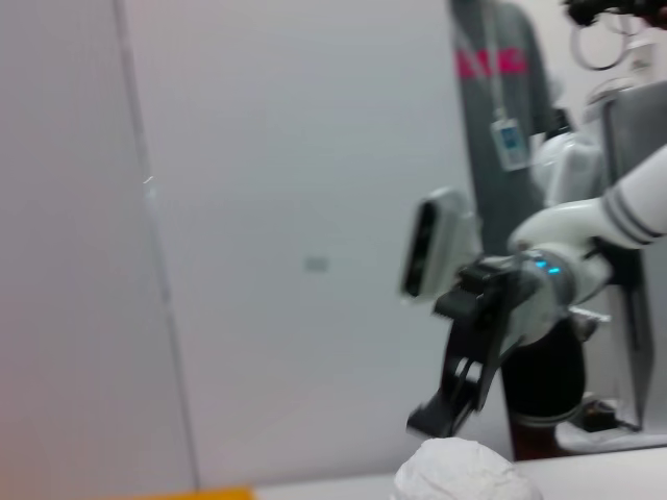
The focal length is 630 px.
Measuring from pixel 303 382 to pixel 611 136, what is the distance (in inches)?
56.54

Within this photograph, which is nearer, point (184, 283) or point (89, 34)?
point (89, 34)

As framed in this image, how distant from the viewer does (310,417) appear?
2.660 ft

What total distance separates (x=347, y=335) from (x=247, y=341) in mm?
129

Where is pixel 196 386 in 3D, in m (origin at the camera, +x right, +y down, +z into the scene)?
(-0.167, 0.174, 0.824)

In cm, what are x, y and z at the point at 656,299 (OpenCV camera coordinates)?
(94.7, 13.5, 184.1)

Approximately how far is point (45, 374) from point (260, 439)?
0.271m

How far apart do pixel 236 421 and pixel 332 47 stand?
486 millimetres

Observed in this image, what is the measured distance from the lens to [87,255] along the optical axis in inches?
27.91

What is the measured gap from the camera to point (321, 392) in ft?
2.647

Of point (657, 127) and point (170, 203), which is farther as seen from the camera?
point (657, 127)

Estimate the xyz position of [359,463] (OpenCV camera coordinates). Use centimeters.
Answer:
(4.2, 26.7, 80.7)

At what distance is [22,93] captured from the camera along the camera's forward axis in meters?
0.704

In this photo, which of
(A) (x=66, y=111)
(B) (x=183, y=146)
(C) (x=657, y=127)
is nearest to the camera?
(A) (x=66, y=111)

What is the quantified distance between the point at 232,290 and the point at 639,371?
1530 millimetres

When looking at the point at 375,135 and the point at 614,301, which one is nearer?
the point at 375,135

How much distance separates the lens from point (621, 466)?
685mm

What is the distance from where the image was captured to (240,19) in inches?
30.80

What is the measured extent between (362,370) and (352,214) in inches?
7.78

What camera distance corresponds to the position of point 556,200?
5.896 ft

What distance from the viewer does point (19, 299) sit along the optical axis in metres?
0.717

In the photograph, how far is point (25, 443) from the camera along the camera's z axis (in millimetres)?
728

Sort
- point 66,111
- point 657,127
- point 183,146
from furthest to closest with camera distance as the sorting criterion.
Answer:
point 657,127
point 183,146
point 66,111
